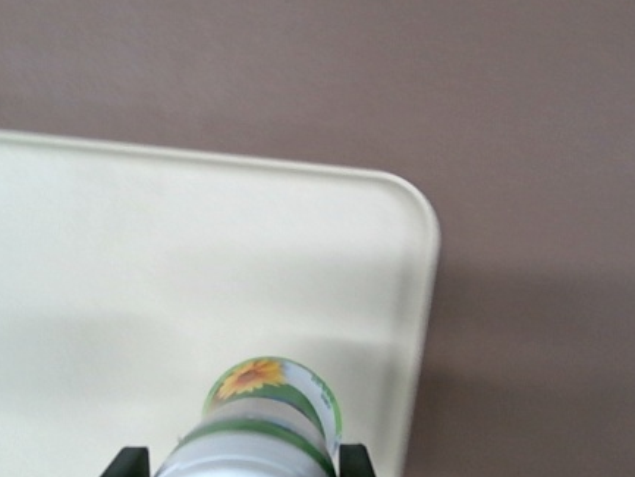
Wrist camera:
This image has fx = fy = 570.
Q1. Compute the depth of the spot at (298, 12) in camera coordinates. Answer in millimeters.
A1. 297 millimeters

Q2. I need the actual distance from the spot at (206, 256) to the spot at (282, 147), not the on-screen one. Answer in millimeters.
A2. 72 millimeters

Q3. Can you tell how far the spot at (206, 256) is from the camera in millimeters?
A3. 309 millimeters

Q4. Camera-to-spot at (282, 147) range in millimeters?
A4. 304 millimeters

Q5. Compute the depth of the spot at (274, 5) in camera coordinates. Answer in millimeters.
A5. 296 millimeters

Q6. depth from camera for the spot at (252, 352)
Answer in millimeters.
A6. 315 millimeters

